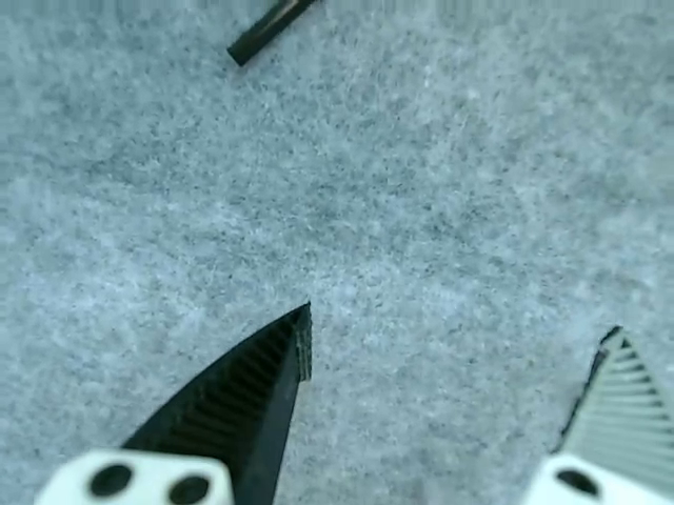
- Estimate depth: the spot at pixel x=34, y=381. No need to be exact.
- Approximately 14 cm
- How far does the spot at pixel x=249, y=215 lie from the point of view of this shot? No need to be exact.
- Approximately 13 cm
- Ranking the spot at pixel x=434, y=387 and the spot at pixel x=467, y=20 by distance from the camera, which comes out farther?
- The spot at pixel x=434, y=387
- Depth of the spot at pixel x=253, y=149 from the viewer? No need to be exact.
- Approximately 12 cm
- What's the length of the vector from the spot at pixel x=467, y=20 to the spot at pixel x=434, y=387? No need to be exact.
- Approximately 10 cm
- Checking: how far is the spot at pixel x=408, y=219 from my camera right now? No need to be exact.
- Approximately 13 cm
